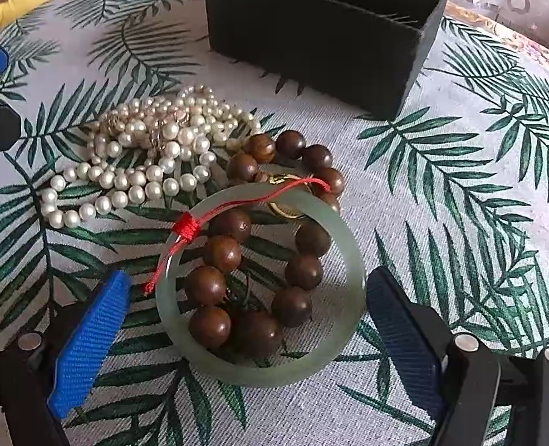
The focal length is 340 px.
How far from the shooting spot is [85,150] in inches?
6.05

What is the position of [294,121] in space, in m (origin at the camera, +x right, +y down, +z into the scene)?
(0.011, -0.052, 0.169)

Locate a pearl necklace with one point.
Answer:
(150,151)

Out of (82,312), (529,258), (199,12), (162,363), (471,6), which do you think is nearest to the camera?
(82,312)

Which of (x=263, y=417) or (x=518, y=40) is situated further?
(x=518, y=40)

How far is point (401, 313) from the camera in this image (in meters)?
0.089

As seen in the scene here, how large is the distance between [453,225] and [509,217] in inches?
1.46

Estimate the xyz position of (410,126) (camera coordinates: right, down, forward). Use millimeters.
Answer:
(76, -51, 173)

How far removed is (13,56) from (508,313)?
385mm

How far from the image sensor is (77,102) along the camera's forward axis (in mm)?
174

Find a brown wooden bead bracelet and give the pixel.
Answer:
(250, 284)

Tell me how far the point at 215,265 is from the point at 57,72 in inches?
7.70

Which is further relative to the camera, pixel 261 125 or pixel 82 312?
pixel 261 125

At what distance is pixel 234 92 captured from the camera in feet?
0.592

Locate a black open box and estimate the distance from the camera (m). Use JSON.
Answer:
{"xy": [322, 14], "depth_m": 0.142}

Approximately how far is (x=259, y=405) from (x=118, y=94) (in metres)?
0.179

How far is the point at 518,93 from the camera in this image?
0.667 ft

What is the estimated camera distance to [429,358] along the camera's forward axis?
73mm

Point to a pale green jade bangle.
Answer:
(355, 261)

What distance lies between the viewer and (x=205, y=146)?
0.478 ft

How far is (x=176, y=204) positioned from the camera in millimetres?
140
